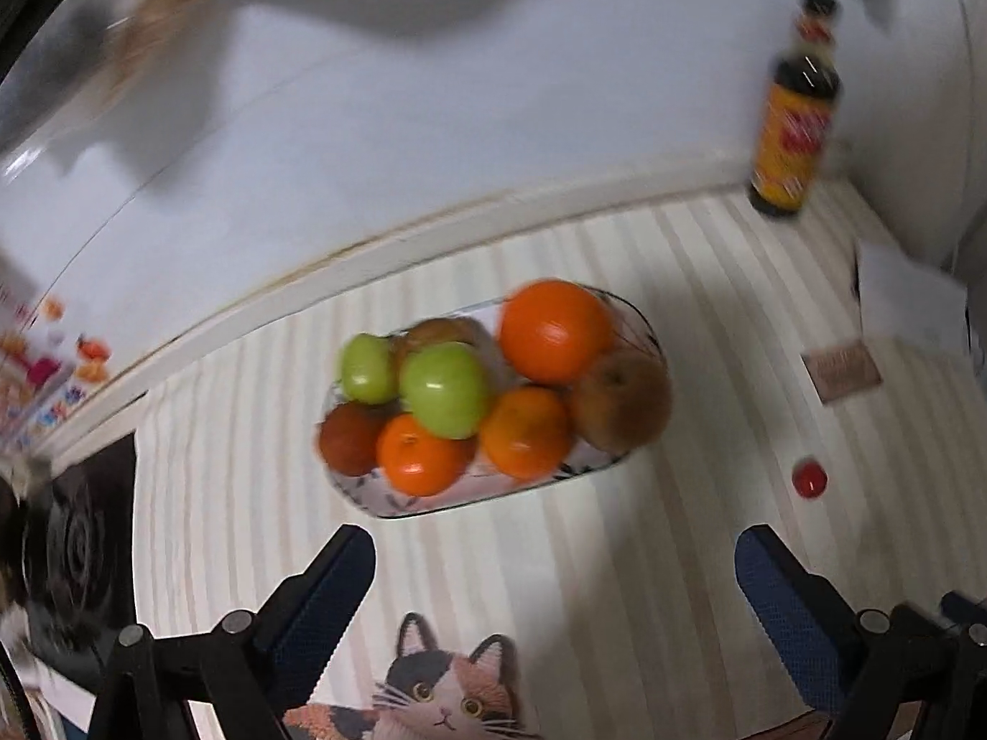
<question>Which side of the frame, right or left, would you cut away to lose the dark sauce bottle at column 807, row 85 while keeping the printed cat?
A: right
B: left</question>
<answer>A</answer>
<question>If the printed cat were moved slightly leftward in the frame, would it get farther from the dark sauce bottle at column 807, row 85 in the image?
A: no
B: yes</question>
<answer>B</answer>
<question>Sorting by position in the frame with the highest in the image listed first, which of the dark sauce bottle at column 807, row 85 or the printed cat comes first?
A: the printed cat
B: the dark sauce bottle</question>
<answer>B</answer>
